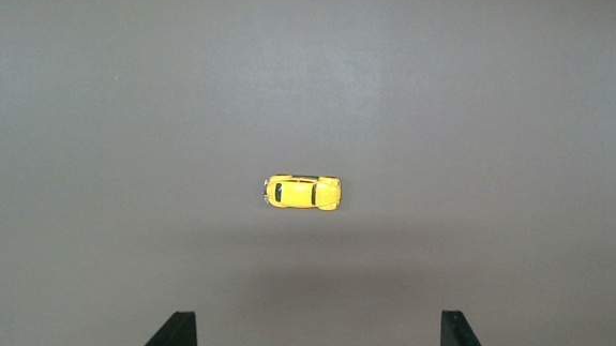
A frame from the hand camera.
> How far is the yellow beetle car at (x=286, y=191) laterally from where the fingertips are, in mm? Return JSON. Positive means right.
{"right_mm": -74}
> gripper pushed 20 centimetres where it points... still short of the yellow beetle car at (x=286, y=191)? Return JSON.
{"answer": true}
